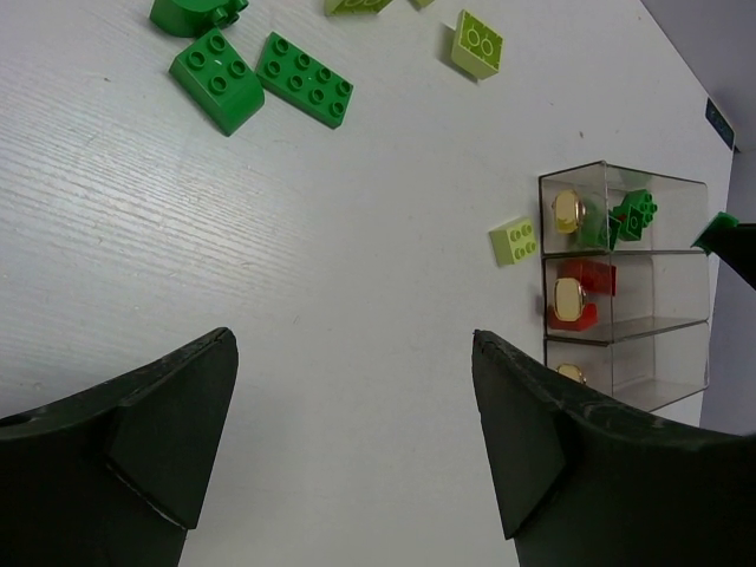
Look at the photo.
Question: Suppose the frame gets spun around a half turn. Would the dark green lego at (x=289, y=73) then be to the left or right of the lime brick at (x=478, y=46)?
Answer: right

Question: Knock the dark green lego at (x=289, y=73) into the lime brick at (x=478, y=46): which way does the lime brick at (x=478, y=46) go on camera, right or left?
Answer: right

